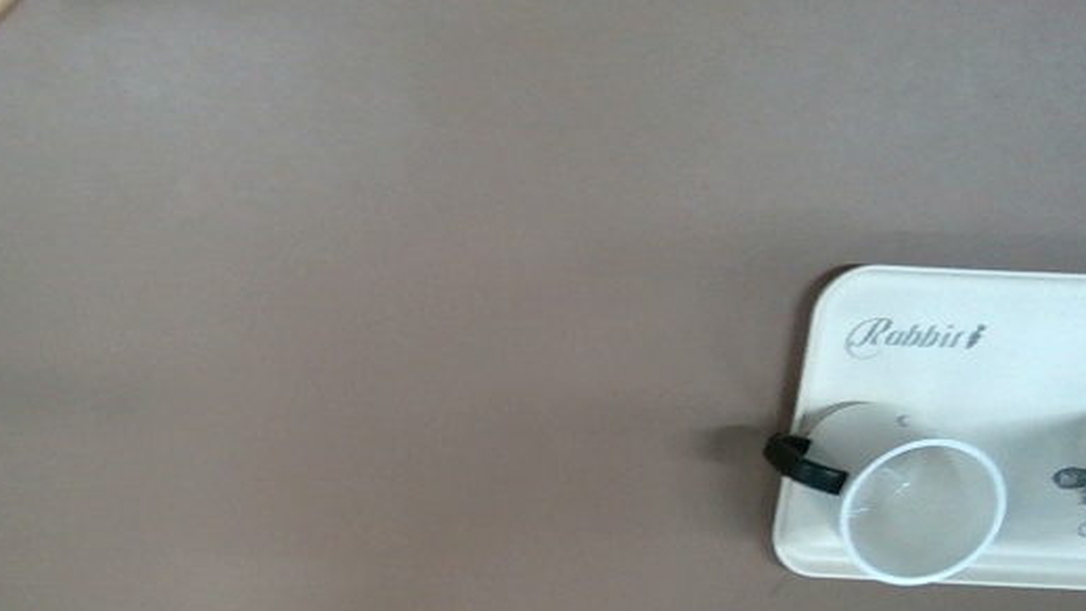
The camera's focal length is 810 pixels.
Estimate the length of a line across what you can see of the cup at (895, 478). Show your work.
Physical size ≈ 12.1 cm
Endpoints: (837, 409), (968, 564)
Apparent size = √((968 − 837)² + (564 − 409)²) = 203 px
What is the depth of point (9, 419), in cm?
57.7
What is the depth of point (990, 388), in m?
0.54
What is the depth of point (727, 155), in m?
0.50
